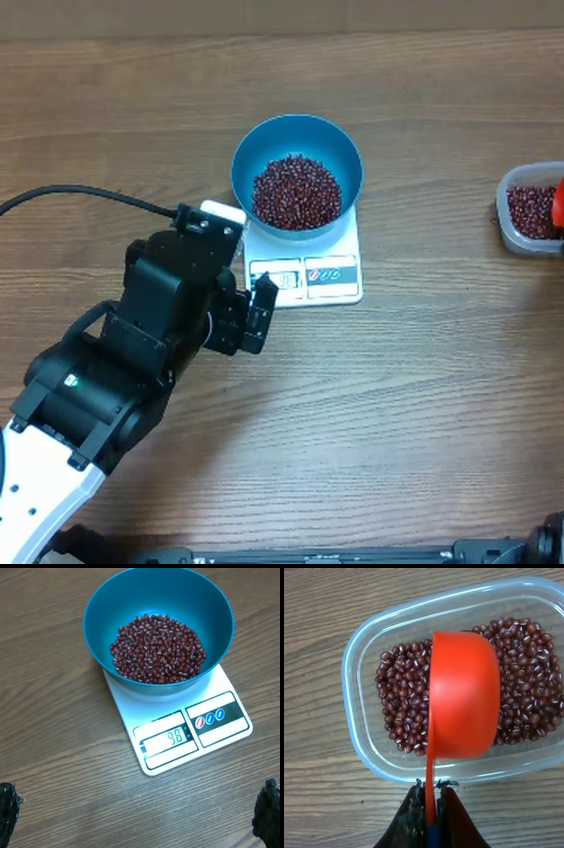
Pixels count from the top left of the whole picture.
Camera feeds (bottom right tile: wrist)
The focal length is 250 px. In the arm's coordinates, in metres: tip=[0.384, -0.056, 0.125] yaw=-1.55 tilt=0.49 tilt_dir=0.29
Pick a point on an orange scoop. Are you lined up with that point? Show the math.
Orange scoop: pixel (463, 695)
Going straight down, the gripper lands at: (452, 766)
Gap right in the image: about 0.010 m
Gap up in the image: about 0.039 m
Image right, in the arm's axes = (cos(yaw), sin(yaw)) = (cos(-1.55), sin(-1.55)) = (0.021, -1.000)
Image up, in the arm's axes = (-sin(yaw), cos(yaw)) = (1.000, 0.021)
Move = gap right * image right + gap up * image up = 0.010 * (0.021, -1.000) + 0.039 * (1.000, 0.021) = (0.039, -0.009) m
Target = tip + move = (0.384, -0.056) + (0.039, -0.009) = (0.423, -0.065) m
Distance to move = sqrt(0.039^2 + (-0.009)^2) = 0.040 m
Lined up (within 0.02 m)? 0.040 >= 0.02, so no
